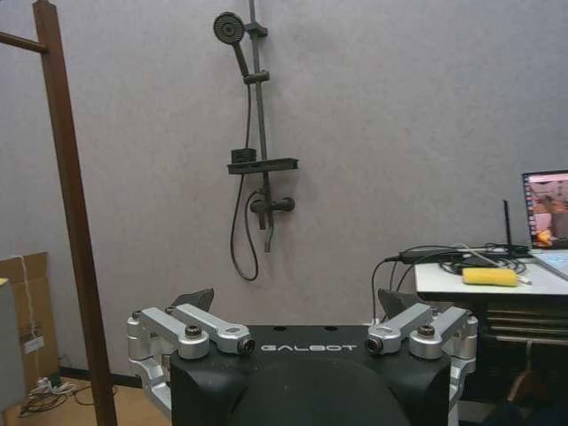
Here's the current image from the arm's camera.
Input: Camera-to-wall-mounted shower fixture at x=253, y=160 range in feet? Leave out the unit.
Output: 5
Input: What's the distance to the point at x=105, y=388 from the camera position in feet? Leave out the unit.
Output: 3
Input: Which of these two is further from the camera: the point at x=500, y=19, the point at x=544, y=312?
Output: point at x=500, y=19
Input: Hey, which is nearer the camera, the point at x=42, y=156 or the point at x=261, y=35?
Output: point at x=261, y=35
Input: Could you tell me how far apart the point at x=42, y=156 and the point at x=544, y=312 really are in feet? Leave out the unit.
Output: 8
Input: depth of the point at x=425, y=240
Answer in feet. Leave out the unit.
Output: 4
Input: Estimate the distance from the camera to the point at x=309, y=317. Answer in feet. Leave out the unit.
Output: 5
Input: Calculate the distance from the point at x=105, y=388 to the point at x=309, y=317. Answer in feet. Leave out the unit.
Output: 3
